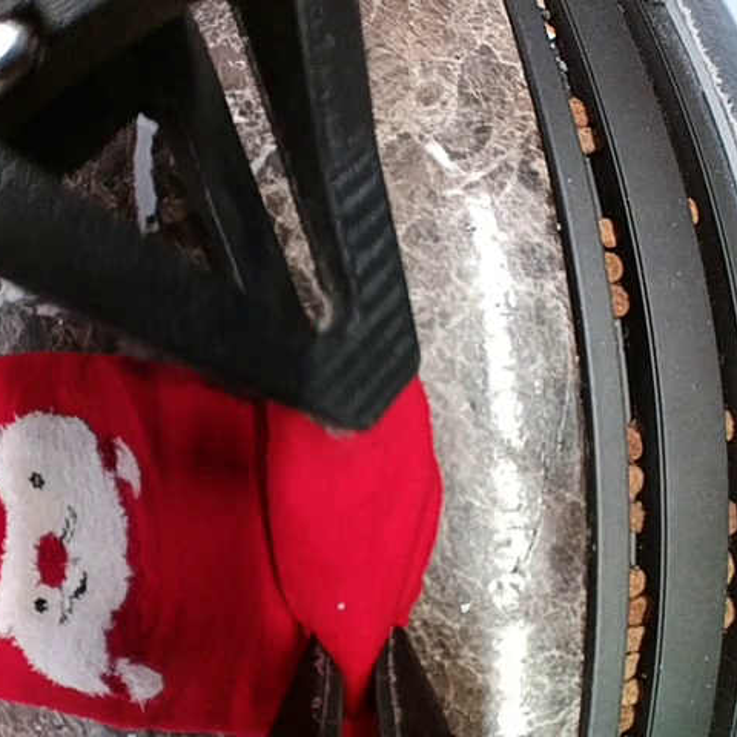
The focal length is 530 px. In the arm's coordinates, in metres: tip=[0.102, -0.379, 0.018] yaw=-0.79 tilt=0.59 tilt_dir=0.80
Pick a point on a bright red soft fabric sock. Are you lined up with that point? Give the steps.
Bright red soft fabric sock: pixel (74, 567)
Spot straight below the gripper: (358, 628)
Gap right in the picture ~ -0.062 m
Gap up in the picture ~ 0.012 m
Picture right, in the arm's axes = (cos(yaw), sin(yaw)) = (cos(-0.79), sin(-0.79)) = (0.704, -0.710)
Picture up, in the arm's axes = (-sin(yaw), cos(yaw)) = (0.710, 0.704)
Move = gap right * picture right + gap up * picture up = -0.062 * (0.704, -0.710) + 0.012 * (0.710, 0.704) = (-0.035, 0.052) m
New position = tip + move = (0.102, -0.379) + (-0.035, 0.052) = (0.067, -0.327) m
Length of the move = sqrt((-0.035)**2 + 0.052**2) = 0.063 m
Lined up (within 0.02 m)? 0.063 >= 0.02, so no
